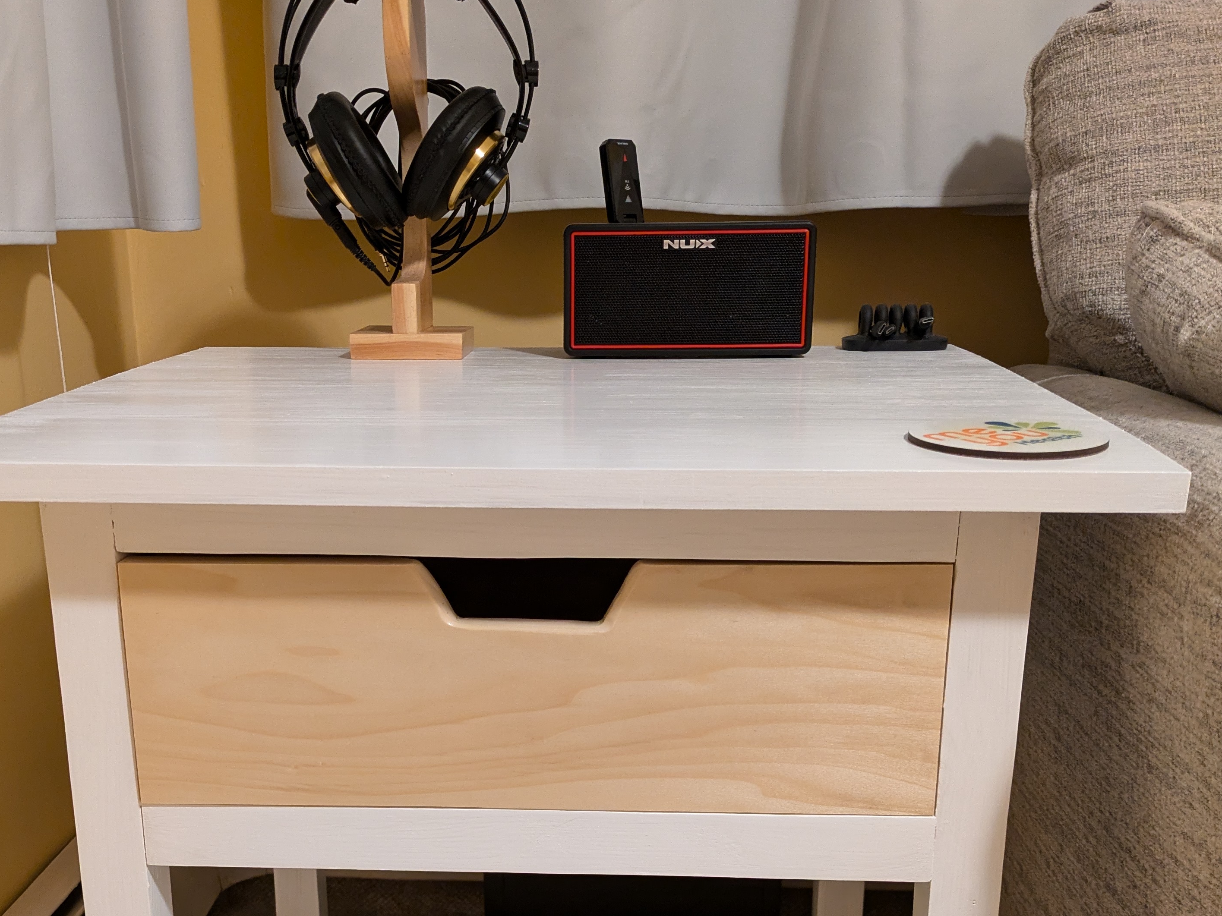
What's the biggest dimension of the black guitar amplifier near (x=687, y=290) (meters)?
close to 0.169 m
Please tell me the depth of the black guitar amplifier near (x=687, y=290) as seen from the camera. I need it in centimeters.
Estimated at 111.8 cm.
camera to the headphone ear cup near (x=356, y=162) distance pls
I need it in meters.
About 1.089 m.
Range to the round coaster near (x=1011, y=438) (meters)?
0.822 m.
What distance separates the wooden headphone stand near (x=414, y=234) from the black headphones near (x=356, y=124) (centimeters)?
~9.7 cm
